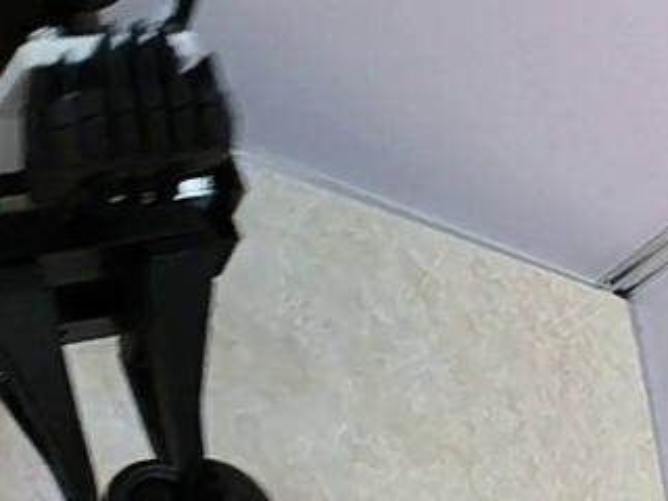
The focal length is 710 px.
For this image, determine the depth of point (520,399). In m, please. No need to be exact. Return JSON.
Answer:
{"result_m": 0.61}
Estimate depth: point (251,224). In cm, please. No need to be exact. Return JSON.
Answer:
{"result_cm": 57}
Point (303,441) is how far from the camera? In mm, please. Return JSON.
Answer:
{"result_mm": 489}
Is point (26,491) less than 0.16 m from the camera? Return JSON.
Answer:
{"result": false}
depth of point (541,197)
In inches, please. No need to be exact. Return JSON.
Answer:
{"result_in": 28}
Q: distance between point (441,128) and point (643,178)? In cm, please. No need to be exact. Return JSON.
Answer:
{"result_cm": 23}
